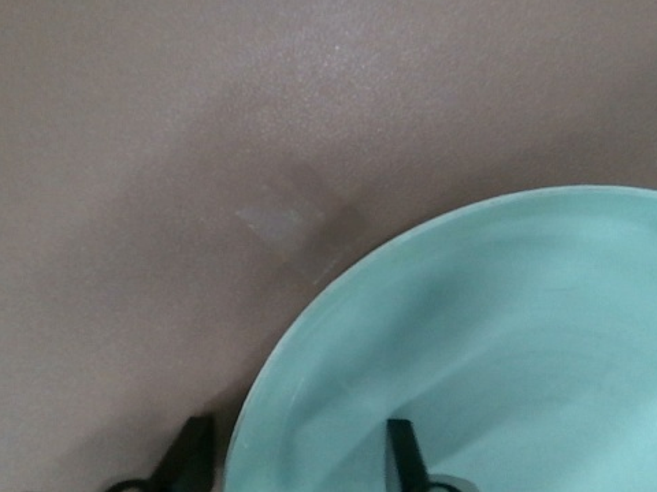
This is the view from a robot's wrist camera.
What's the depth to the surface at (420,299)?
approx. 0.144 meters
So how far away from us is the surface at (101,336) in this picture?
approx. 0.149 meters
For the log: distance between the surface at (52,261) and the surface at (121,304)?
approx. 0.022 meters
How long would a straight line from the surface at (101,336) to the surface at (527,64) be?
approx. 0.136 meters
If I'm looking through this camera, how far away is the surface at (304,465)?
approx. 0.149 meters
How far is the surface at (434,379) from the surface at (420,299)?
approx. 0.023 meters
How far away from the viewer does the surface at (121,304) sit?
approx. 0.147 meters
